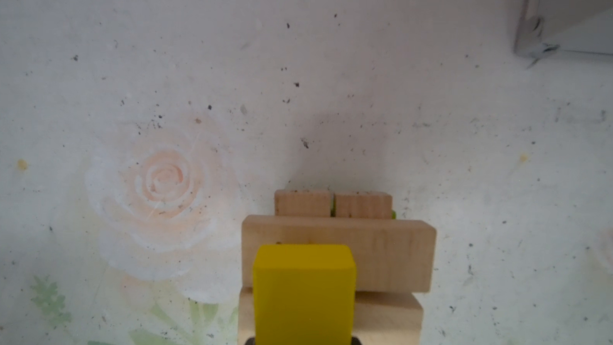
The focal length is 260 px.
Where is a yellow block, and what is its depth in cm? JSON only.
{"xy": [303, 276], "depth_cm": 7.5}
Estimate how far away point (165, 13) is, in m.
0.142
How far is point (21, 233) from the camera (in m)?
0.164
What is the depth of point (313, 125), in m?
0.150
